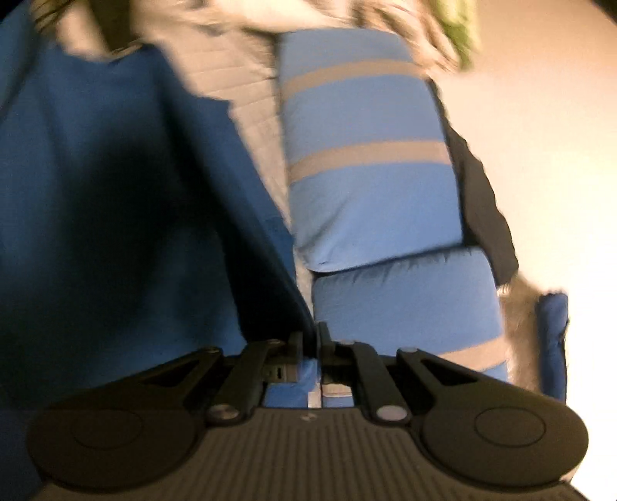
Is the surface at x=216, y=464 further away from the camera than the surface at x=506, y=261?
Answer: No.
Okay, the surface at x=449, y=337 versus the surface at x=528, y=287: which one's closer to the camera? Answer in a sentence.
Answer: Between the surface at x=528, y=287 and the surface at x=449, y=337, the nearer to the camera turns out to be the surface at x=449, y=337.
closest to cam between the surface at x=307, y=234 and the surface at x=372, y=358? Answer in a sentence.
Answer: Of the surface at x=307, y=234 and the surface at x=372, y=358, the camera is closer to the surface at x=372, y=358.
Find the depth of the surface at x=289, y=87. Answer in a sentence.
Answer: From the viewpoint of this photo, the surface at x=289, y=87 is 21.3 inches away.
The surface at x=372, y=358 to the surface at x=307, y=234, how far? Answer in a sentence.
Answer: distance from the surface at x=372, y=358 to the surface at x=307, y=234 is roughly 16.5 inches
